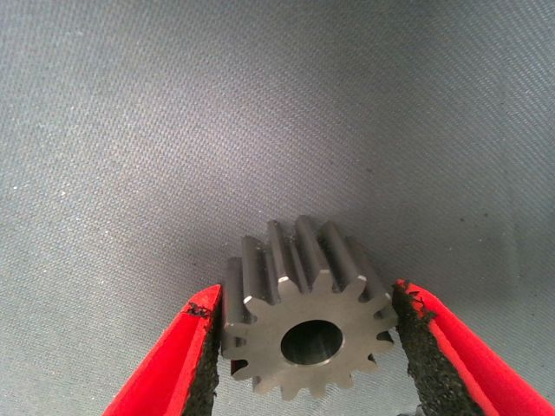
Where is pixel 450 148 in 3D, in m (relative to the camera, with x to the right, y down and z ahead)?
(0.044, -0.014, 0.086)

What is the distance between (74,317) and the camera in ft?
0.307

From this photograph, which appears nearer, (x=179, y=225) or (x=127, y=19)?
(x=127, y=19)

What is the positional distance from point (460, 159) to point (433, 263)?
0.109 feet

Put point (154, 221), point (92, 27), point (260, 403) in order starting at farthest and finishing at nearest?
point (260, 403) → point (154, 221) → point (92, 27)

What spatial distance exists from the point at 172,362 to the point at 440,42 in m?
0.089

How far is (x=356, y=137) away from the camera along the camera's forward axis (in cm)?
8.1

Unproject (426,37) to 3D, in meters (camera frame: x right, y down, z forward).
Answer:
(0.032, -0.037, 0.074)

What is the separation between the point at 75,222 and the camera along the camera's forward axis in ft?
0.267

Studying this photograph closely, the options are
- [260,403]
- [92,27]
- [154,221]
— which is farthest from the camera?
[260,403]

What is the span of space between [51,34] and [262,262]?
0.064m

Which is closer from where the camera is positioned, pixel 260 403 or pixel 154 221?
pixel 154 221

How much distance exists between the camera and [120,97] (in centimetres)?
7.0

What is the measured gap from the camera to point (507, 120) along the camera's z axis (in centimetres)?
8.5

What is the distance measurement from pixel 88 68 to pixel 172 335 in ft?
0.190

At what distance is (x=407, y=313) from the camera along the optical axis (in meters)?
0.082

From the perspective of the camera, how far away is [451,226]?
9.8 cm

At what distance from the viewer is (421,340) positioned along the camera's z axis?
0.076 meters

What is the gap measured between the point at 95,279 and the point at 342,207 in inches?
2.72

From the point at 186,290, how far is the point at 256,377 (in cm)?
3.0

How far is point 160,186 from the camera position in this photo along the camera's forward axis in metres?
0.080

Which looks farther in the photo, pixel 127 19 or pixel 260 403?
pixel 260 403

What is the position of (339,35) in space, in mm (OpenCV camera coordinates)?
(12, -36, 71)
